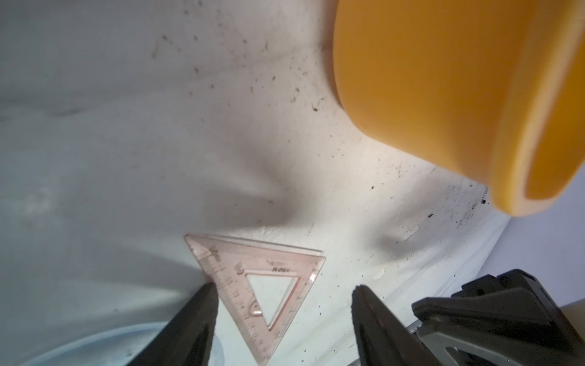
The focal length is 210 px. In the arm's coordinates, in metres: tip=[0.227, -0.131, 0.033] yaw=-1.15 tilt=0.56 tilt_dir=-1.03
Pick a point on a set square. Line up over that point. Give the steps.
Set square: at (269, 258)
Spot straight below the gripper: (268, 267)
Offset right in the image ~ 0.000 m
Offset up in the image ~ 0.005 m
Image right, in the arm's axes = (cos(yaw), sin(yaw)) = (cos(-1.15), sin(-1.15)) = (0.408, -0.913)
Image up, in the arm's axes = (-sin(yaw), cos(yaw)) = (0.913, 0.408)
Move = offset right * image right + offset up * image up = 0.000 * (0.408, -0.913) + 0.005 * (0.913, 0.408) = (0.005, 0.002) m
Target = tip + move = (0.227, -0.131) + (0.005, 0.002) = (0.232, -0.129) m
Length of the move = sqrt(0.005**2 + 0.002**2) = 0.005 m
Lined up to begin with (within 0.02 m)? 0.005 < 0.02, so yes
